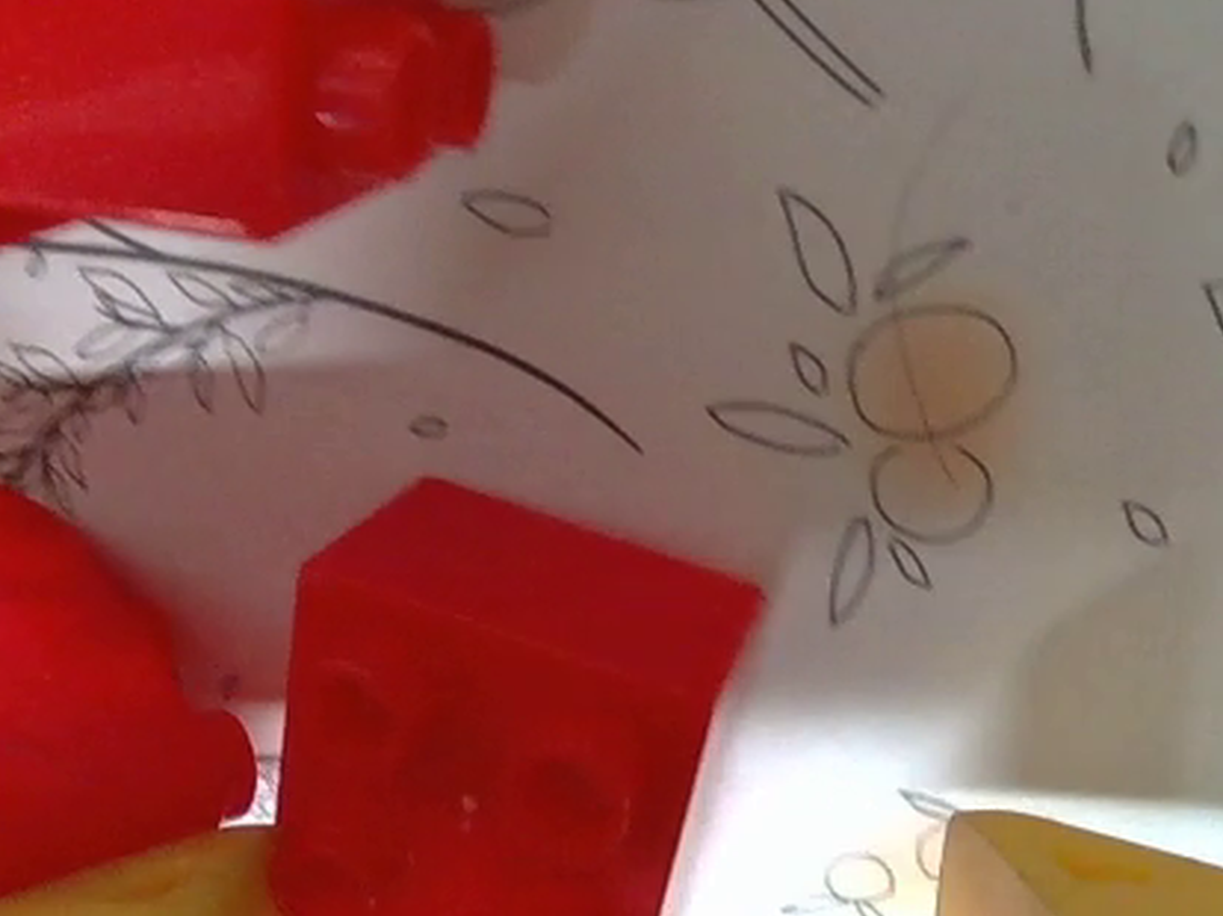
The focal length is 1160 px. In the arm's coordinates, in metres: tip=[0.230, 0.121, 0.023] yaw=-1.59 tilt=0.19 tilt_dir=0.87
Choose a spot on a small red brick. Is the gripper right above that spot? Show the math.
Small red brick: pixel (509, 731)
Spot straight below the gripper: (620, 870)
Error right in the image ≈ -0.006 m
Error up in the image ≈ 0.017 m
Image right, in the arm's axes = (cos(yaw), sin(yaw)) = (cos(-1.59), sin(-1.59)) = (-0.019, -1.000)
Image up, in the arm's axes = (-sin(yaw), cos(yaw)) = (1.000, -0.019)
Move = error right * image right + error up * image up = -0.006 * (-0.019, -1.000) + 0.017 * (1.000, -0.019) = (0.017, 0.006) m
New position = tip + move = (0.230, 0.121) + (0.017, 0.006) = (0.247, 0.127) m
Distance to move = sqrt(0.017^2 + 0.006^2) = 0.018 m
Lined up (within 0.02 m)? 0.018 < 0.02, so yes
